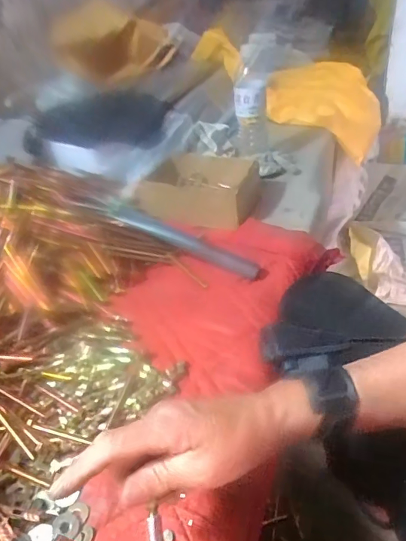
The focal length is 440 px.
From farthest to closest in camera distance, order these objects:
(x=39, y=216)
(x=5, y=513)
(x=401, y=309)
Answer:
(x=401, y=309), (x=39, y=216), (x=5, y=513)

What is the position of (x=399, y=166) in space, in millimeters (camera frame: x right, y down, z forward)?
(724, -380, 1620)

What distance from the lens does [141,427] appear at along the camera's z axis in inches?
10.74

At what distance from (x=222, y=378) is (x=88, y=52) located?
1177 millimetres

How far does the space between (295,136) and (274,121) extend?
0.11 meters

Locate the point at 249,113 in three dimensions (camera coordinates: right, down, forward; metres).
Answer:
(0.092, -0.311, 0.891)

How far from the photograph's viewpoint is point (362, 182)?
4.185ft

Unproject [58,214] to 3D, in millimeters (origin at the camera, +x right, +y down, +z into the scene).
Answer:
(-210, -81, 652)

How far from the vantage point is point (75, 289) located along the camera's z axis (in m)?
0.59

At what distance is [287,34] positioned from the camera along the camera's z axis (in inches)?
99.79

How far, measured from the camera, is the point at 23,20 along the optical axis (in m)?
1.52

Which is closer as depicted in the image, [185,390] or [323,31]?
[185,390]

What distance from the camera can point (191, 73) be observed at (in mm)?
1262

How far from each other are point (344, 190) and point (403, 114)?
2.227 feet

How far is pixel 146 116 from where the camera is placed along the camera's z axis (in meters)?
0.87

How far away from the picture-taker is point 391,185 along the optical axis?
1620 mm

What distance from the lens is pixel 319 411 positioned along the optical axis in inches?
11.72

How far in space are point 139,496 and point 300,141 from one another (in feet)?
3.21

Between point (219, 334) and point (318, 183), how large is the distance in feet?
1.64

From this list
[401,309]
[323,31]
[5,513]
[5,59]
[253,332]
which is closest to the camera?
[5,513]

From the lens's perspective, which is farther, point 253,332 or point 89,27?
point 89,27

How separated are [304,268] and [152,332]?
241 millimetres
